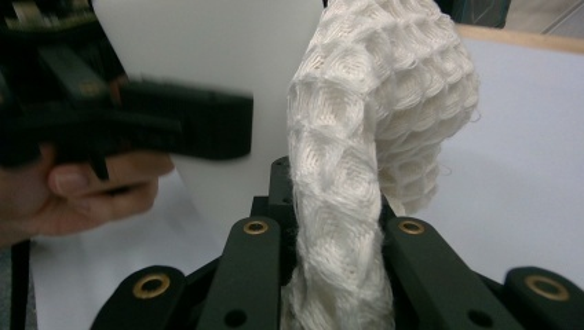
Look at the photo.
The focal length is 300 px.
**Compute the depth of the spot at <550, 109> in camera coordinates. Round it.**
25 cm

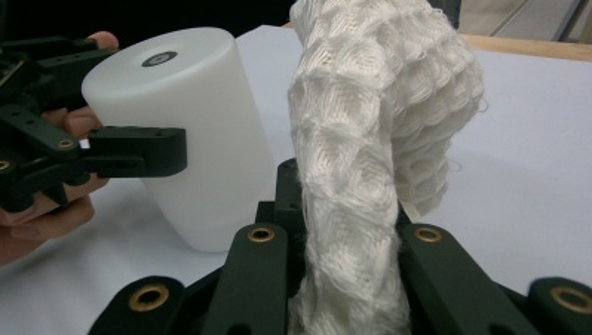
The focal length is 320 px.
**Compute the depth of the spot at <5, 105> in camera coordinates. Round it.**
15 cm

